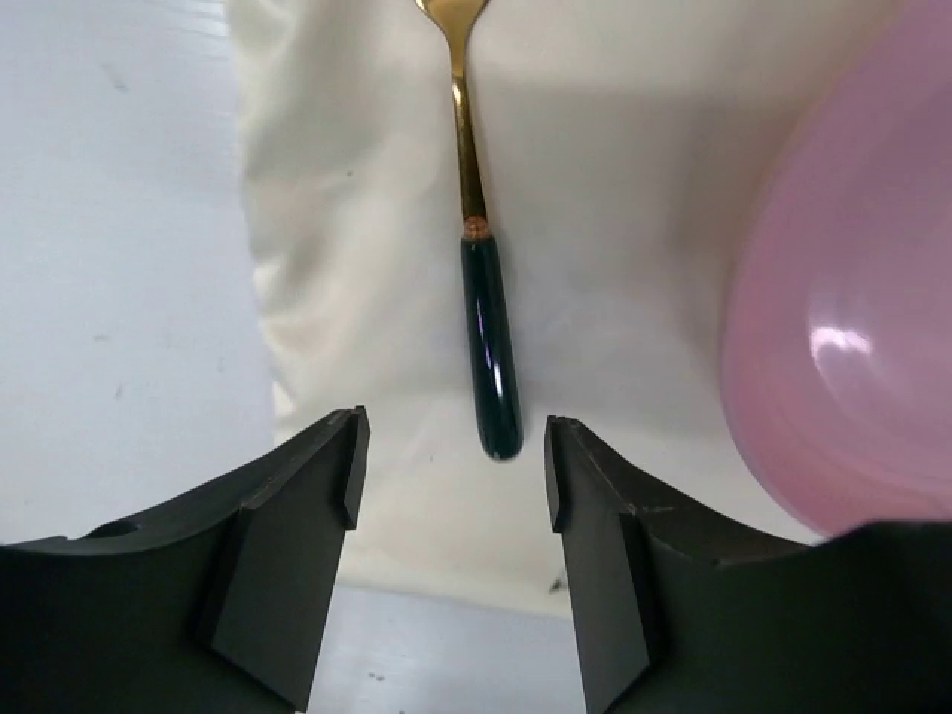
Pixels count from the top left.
Operator: Lateral offset direction of the cloth seen at (632,118) relative to the TCP: left or right?
Robot: Right.
Operator: Measure the sideways offset of the gold spoon seen at (487,323) from the jaws. A rough figure will do.
Robot: 0.01 meters right.
Operator: Is 0.2 meters more than the distance from the fingertips to the round glossy pink plate seen at (838,386)? Write 1 for yes and 0 for no.
Robot: 1
